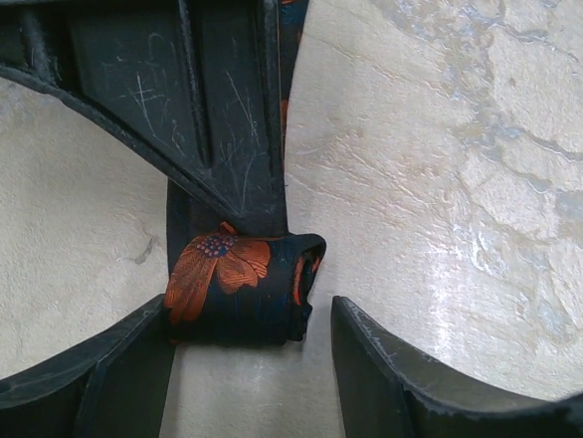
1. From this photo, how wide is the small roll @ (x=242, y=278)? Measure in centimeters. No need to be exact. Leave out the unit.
4
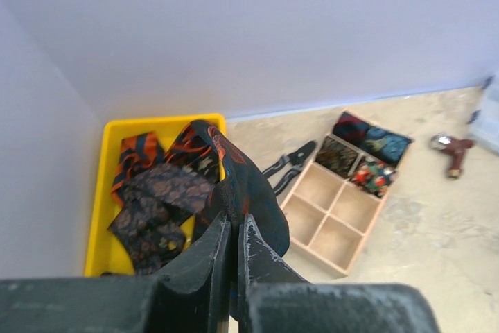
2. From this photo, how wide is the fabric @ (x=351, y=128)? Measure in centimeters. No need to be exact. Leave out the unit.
6
